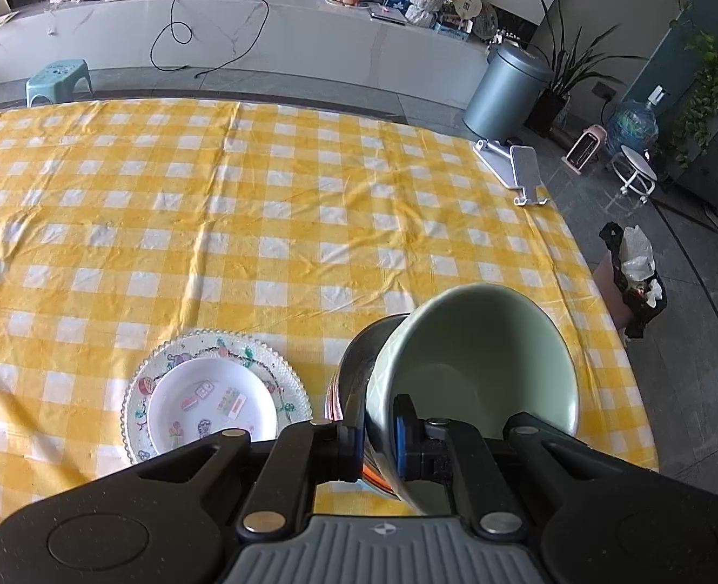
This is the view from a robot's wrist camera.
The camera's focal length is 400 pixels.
In the real scene, the yellow checked cloth near (220, 218) and the white phone stand near (515, 170) are separated by 41 centimeters, point to point.
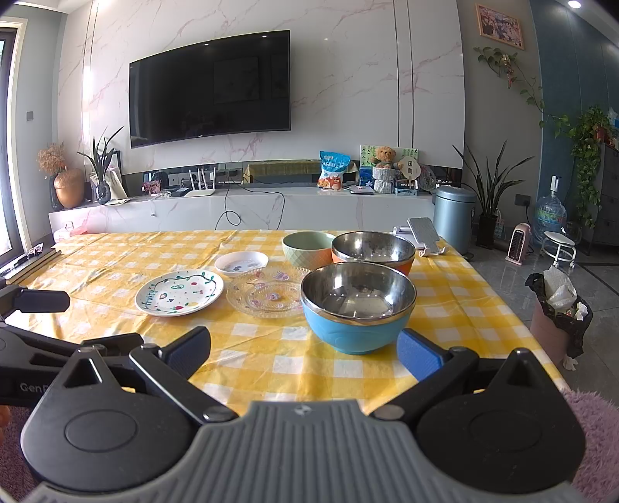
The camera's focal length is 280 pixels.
In the real scene, the blue bowl near (358, 306) and the TV console near (234, 206) are separated by 147 centimeters, point to point.
